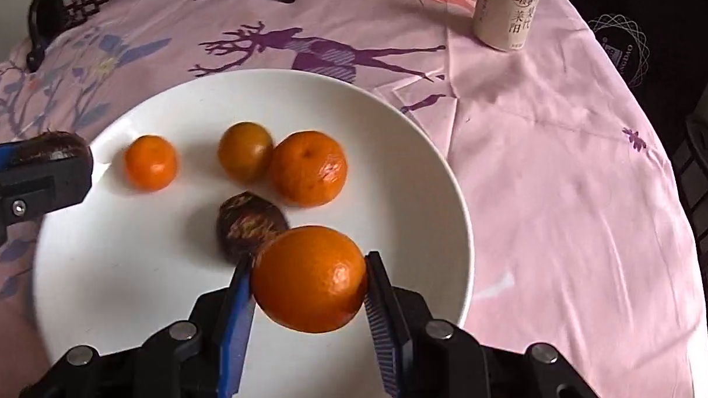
Q1. If arms enter from the left and right edges of the photo and the nearer arm always does the grasp, should the left arm take the pink printed cloth at column 581, row 232?
A1. no

Q2. If the left half of the photo were blacked out, could you still see the part of the pink printed cloth at column 581, row 232?
A2. yes

